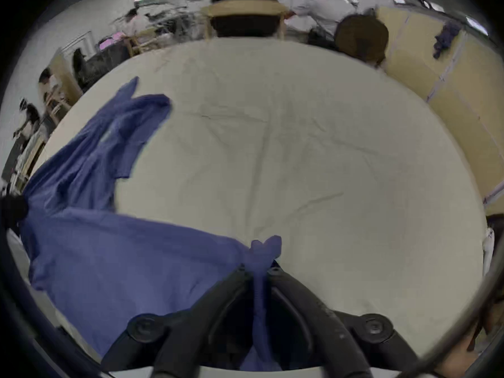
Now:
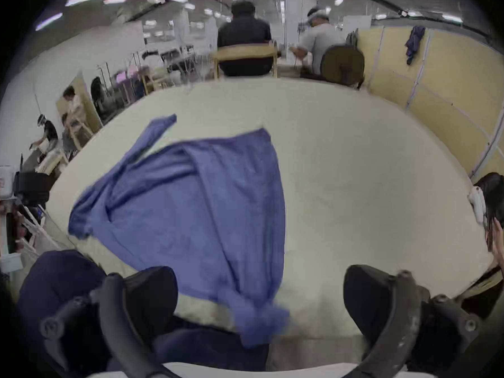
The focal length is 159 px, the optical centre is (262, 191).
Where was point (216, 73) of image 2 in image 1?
[207, 32]
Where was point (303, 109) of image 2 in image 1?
[332, 96]
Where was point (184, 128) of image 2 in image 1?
hidden
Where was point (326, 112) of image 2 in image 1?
[363, 105]
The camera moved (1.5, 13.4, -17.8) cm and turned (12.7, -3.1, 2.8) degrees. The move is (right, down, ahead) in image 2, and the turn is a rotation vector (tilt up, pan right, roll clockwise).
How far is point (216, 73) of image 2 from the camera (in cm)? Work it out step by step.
Same point in image 1: (207, 32)
Lens distortion: too large to triangulate
Estimated depth ≈ 106.7 cm
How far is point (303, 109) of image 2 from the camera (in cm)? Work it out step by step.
Same point in image 1: (332, 96)
Lens distortion: too large to triangulate
Estimated depth ≈ 48.1 cm
